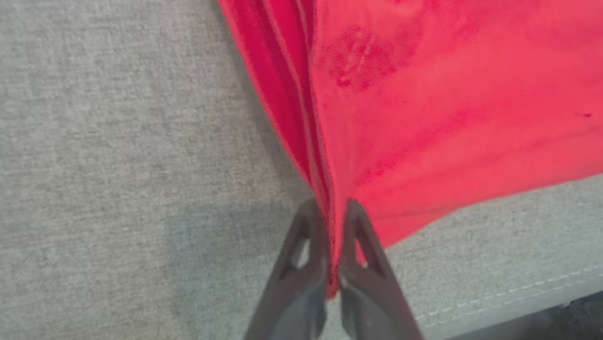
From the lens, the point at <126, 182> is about 120 millimetres away.
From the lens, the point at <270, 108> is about 124 millimetres away.
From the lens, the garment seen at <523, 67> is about 140 millimetres away.
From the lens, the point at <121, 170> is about 120 millimetres away.
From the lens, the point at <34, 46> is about 115 millimetres away.
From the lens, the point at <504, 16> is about 136 millimetres away.
